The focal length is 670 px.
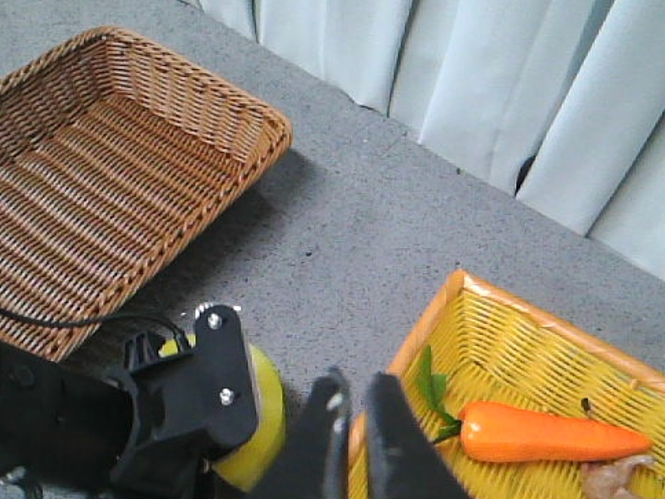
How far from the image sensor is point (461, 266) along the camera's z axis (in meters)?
0.609

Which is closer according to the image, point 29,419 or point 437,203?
point 29,419

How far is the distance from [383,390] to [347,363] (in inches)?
17.35

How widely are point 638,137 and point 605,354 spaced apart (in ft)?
0.615

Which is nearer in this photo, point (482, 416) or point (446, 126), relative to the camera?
point (482, 416)

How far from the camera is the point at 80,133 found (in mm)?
643

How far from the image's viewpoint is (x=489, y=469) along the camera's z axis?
48.9cm

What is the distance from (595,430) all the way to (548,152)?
0.247 metres

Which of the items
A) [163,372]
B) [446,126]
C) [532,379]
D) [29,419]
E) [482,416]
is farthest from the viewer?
[446,126]

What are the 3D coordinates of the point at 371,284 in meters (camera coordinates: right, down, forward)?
(0.034, 0.031, 0.589)

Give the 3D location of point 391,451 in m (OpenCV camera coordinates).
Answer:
(0.008, 0.026, 0.086)

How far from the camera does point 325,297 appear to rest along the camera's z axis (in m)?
0.576

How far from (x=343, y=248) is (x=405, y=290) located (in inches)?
2.68

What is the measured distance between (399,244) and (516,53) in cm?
19.3

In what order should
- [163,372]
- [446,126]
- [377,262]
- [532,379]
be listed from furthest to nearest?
[446,126] > [377,262] > [532,379] > [163,372]

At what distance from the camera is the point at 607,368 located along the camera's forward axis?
48.7 cm

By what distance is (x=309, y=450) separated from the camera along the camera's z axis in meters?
0.087

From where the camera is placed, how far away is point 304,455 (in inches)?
3.39

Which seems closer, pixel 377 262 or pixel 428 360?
pixel 428 360

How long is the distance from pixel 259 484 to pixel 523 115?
1.809ft

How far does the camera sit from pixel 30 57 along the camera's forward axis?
0.722 meters

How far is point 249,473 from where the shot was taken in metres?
0.452

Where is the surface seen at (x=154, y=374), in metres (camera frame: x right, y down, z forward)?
(-0.090, 0.063, 0.348)
